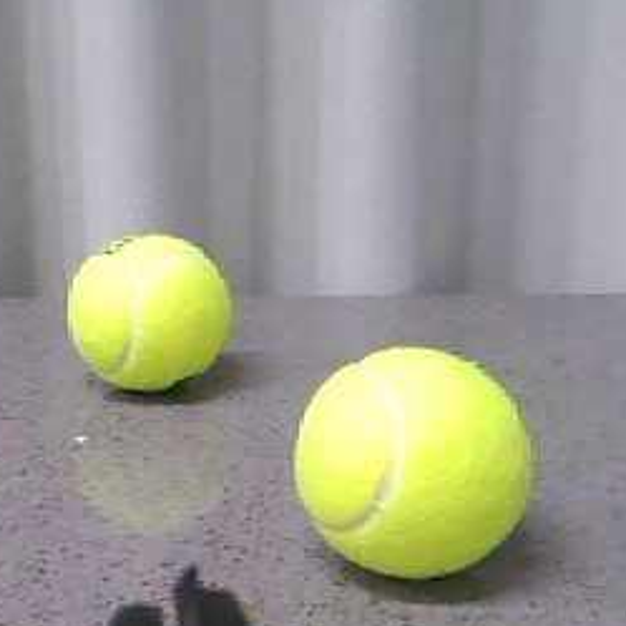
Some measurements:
width (the yellow-green Wilson ball near (411, 461)):
6.5 centimetres
